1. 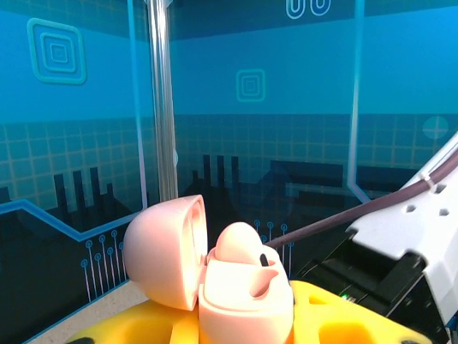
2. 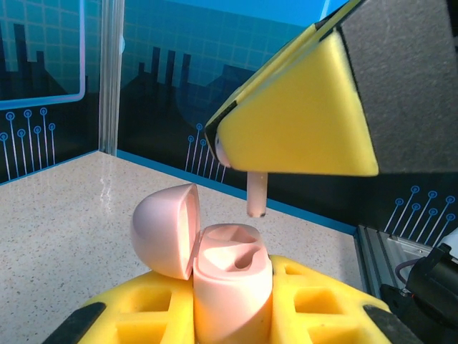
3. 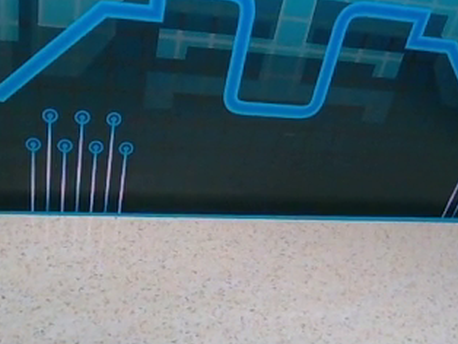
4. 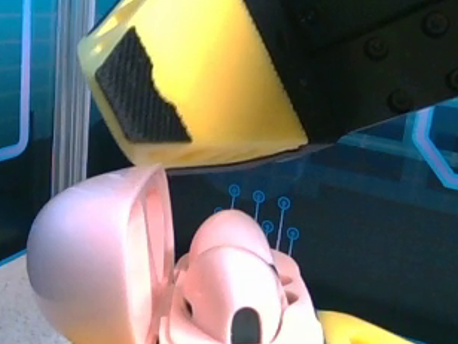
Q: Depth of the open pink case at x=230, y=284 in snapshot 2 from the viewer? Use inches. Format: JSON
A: {"result_in": 2.4}
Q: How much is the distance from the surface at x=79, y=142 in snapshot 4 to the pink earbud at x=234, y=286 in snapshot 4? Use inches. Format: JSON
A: {"result_in": 33.3}
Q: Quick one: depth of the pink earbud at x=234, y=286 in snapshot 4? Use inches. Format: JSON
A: {"result_in": 2.6}
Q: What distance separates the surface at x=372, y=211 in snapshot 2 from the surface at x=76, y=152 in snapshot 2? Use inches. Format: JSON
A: {"result_in": 30.3}
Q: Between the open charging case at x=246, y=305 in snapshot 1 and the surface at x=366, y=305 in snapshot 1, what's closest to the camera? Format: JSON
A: {"result": "open charging case at x=246, y=305 in snapshot 1"}
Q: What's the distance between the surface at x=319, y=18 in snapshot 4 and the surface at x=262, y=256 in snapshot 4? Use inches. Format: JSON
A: {"result_in": 3.8}
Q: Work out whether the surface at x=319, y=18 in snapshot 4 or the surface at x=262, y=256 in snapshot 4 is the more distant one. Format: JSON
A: {"result": "surface at x=319, y=18 in snapshot 4"}
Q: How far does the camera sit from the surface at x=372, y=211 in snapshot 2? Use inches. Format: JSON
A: {"result_in": 26.2}
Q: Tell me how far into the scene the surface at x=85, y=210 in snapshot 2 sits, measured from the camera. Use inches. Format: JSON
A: {"result_in": 20.7}
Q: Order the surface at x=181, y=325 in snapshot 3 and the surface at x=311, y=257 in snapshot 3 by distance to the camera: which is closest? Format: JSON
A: {"result": "surface at x=181, y=325 in snapshot 3"}
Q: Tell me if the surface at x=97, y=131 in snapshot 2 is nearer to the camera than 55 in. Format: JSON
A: {"result": true}
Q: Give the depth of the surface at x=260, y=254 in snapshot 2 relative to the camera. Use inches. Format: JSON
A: {"result_in": 2.9}
